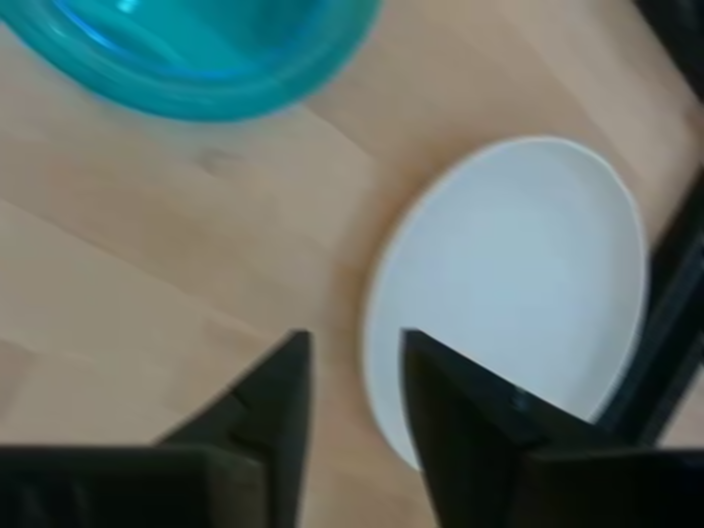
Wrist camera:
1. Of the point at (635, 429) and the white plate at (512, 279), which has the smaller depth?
the white plate at (512, 279)
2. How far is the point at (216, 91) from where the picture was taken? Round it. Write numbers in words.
eighteen centimetres
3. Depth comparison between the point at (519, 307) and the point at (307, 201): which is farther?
the point at (519, 307)
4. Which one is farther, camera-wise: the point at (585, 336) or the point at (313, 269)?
the point at (585, 336)
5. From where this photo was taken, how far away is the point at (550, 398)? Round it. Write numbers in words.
thirty-three centimetres
